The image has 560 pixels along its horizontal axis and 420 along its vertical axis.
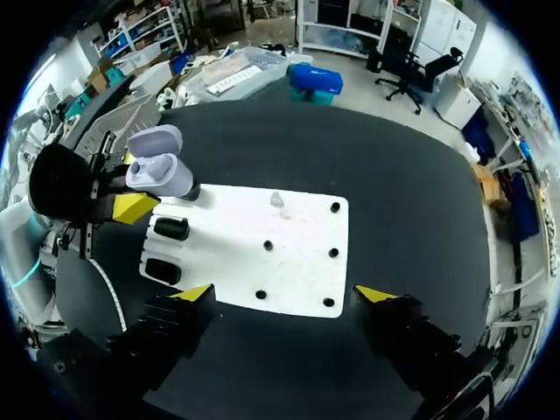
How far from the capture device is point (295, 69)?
0.927 m

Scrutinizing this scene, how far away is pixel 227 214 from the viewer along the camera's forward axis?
0.800ft

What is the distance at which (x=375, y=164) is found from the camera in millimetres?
280

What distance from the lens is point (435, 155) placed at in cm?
29.4

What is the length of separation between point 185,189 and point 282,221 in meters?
0.140

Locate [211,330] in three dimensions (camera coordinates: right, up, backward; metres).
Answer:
(-0.096, -0.146, -0.199)

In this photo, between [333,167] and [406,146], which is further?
[406,146]

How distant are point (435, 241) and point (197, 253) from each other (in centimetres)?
36.9

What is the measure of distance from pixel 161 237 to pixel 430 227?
433 millimetres

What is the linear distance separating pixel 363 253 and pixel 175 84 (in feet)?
5.942

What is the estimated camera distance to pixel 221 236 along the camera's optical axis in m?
0.233

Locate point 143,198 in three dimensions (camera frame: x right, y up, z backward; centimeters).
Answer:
(-9.8, 1.5, -10.2)

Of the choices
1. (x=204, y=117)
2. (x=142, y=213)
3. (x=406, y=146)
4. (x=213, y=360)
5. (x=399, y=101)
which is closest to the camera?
(x=142, y=213)

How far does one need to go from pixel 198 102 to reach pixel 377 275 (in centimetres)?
79.7

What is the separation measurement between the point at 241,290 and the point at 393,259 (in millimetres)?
210

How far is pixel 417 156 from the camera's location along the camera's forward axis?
29.0cm

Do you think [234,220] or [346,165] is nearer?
[234,220]

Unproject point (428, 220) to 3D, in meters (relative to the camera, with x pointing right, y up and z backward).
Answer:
(0.245, -0.001, -0.244)

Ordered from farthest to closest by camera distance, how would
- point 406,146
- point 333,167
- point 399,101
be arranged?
1. point 399,101
2. point 406,146
3. point 333,167

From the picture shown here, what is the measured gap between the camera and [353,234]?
240mm

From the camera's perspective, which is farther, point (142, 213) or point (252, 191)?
point (252, 191)

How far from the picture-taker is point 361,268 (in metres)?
0.224

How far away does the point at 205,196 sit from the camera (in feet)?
0.835
